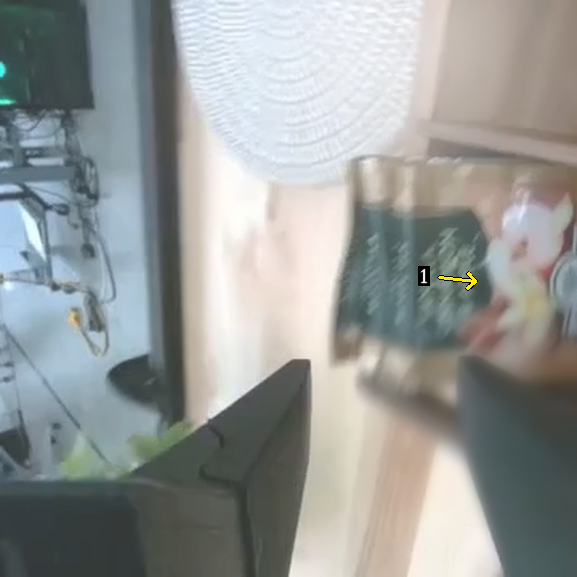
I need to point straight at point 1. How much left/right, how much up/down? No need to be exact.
right: 0.03 meters; up: 0.01 meters
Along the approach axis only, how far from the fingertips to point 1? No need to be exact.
0.04 meters
